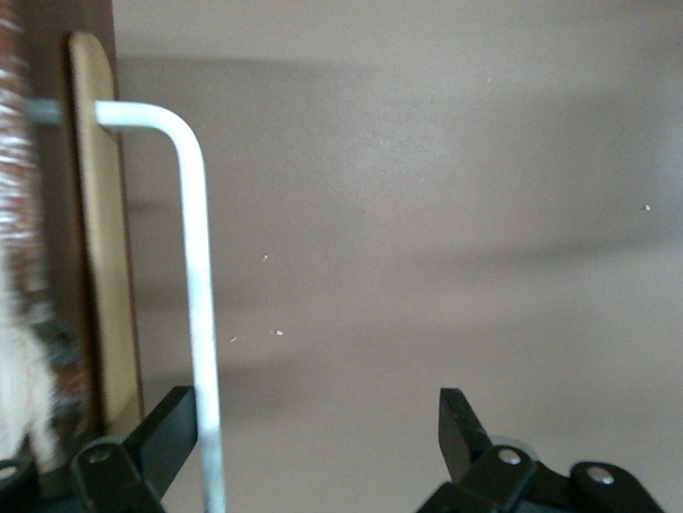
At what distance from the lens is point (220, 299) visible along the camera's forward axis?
0.936 feet

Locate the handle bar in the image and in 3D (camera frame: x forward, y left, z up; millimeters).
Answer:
(197, 290), at (136, 48, -10)

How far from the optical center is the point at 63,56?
0.425ft

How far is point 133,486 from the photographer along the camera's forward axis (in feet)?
0.293

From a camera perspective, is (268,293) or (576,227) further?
(576,227)

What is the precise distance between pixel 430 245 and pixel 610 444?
23.9cm

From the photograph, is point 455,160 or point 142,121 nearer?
point 142,121

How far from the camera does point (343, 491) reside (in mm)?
312

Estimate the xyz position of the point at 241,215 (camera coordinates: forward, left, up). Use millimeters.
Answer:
(284, 71, 31)

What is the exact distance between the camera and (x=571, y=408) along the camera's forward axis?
1.121 ft

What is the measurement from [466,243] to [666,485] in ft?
0.952

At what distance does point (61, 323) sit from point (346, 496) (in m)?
0.263

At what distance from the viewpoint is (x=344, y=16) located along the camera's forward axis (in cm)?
28.5

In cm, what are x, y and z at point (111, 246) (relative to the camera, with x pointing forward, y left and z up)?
(14.2, 8.1, 0.5)

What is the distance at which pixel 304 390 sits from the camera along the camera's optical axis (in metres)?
0.301

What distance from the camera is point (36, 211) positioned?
0.382 ft

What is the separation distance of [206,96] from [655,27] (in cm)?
35.3

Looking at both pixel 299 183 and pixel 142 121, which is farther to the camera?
pixel 299 183
